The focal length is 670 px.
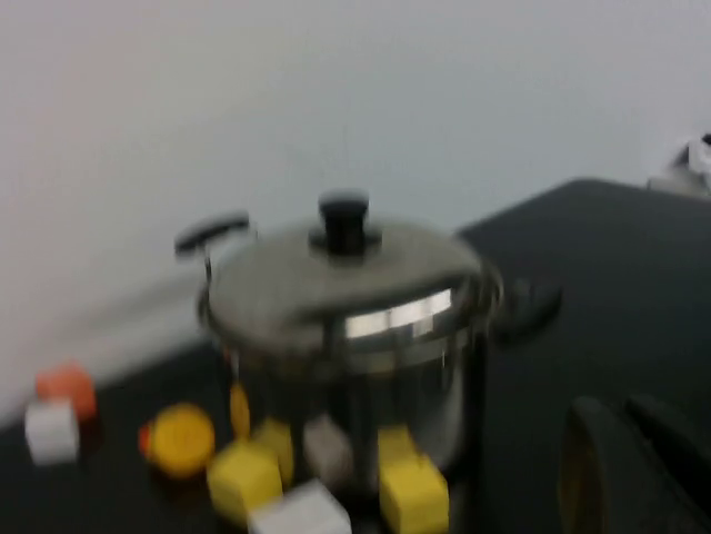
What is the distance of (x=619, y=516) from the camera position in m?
0.08

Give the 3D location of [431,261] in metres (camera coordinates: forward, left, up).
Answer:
(0.460, -0.055, 0.010)

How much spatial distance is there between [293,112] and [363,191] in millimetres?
144

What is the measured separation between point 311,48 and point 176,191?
8.11 inches

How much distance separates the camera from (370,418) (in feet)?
1.43

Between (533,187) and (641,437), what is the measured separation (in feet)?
3.23

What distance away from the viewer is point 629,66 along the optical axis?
108.6cm

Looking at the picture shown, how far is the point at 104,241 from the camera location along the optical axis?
0.63 meters

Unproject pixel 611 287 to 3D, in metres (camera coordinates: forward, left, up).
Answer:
(0.739, -0.285, -0.013)

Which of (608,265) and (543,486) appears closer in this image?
(543,486)

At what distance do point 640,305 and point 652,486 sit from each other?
2.206ft

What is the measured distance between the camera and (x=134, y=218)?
63.7 centimetres

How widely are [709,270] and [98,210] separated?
652 millimetres

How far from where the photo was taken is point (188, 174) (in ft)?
2.16

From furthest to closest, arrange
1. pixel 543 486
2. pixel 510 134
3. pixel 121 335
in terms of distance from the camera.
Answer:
1. pixel 510 134
2. pixel 121 335
3. pixel 543 486

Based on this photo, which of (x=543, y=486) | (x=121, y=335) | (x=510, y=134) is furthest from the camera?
(x=510, y=134)

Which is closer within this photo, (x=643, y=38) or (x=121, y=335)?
(x=121, y=335)

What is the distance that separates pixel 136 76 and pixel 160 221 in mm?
137

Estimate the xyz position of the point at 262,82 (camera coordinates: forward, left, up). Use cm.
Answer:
(67.6, 8.9, 19.4)

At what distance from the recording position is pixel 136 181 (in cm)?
62.6

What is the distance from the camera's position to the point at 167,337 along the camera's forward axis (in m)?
0.71

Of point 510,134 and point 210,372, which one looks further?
point 510,134

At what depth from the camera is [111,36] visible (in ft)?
1.87
